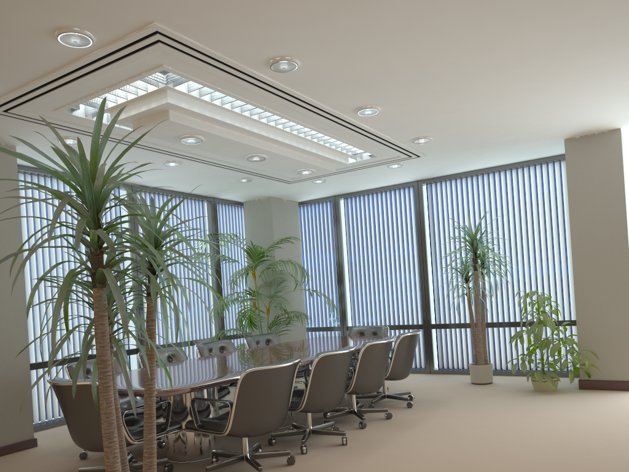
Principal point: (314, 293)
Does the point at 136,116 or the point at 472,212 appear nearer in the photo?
the point at 136,116

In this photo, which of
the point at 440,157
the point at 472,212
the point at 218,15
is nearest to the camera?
the point at 218,15

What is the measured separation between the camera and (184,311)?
8.28 m

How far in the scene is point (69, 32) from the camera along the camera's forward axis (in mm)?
3276

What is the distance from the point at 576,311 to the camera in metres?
6.57

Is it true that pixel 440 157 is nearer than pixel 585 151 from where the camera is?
No

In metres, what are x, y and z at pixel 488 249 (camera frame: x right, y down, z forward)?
(2.34, -0.60, 7.27)

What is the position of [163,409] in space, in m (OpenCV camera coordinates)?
(-1.31, 1.00, 4.71)

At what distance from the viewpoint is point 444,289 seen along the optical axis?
333 inches

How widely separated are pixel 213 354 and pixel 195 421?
1.98 meters

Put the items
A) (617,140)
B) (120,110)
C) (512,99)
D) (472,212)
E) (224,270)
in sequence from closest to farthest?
(120,110) → (512,99) → (617,140) → (472,212) → (224,270)

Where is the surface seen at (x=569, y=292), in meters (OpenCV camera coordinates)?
(3.54, -0.01, 7.52)

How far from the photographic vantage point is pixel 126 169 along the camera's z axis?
21.9ft

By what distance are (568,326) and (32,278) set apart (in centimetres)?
688

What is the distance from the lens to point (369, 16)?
3354mm

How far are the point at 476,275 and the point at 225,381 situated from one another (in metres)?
4.28

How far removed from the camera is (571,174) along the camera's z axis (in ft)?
21.5

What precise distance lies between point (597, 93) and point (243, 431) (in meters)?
4.38

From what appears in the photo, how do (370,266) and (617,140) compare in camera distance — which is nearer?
(617,140)

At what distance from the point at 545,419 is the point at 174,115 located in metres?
4.40

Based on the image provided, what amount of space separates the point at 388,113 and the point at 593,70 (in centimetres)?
175

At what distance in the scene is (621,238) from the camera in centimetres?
628

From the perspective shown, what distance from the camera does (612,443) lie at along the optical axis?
435 centimetres
